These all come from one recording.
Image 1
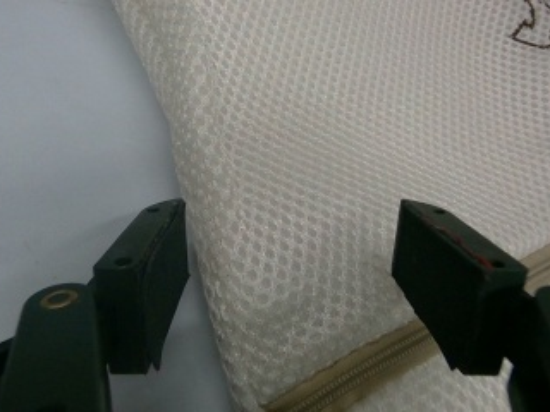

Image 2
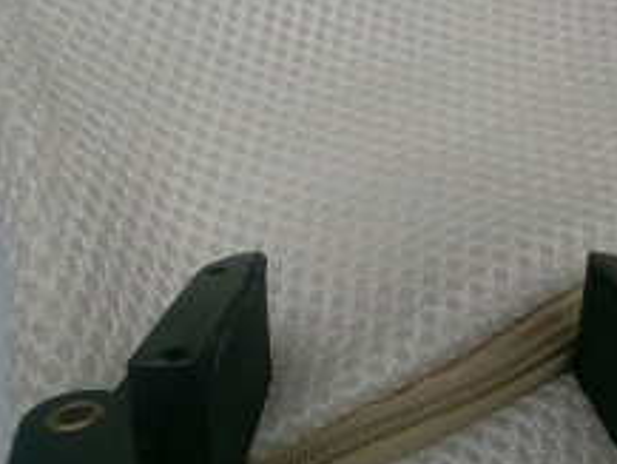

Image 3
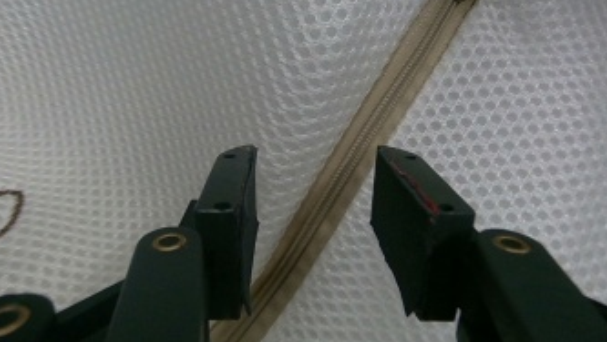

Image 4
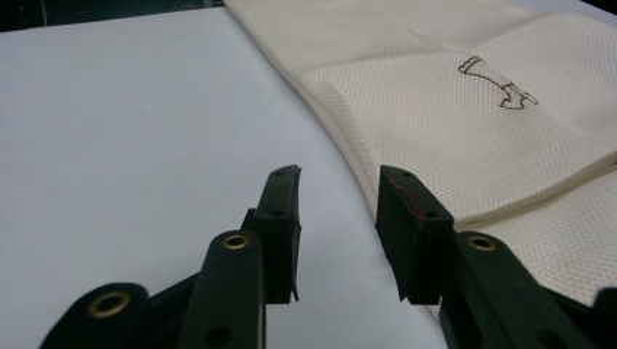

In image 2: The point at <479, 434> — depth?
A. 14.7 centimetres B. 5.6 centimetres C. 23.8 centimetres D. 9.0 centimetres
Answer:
D
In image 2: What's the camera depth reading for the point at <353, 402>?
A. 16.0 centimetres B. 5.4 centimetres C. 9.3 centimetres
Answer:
C
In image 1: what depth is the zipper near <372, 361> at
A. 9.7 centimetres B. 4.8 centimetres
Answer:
A
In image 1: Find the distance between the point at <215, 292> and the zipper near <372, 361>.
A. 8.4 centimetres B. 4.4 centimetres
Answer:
B
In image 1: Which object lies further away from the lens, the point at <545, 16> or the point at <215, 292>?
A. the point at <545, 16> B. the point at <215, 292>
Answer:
A
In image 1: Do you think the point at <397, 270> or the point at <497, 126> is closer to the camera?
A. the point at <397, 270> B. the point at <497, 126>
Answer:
A
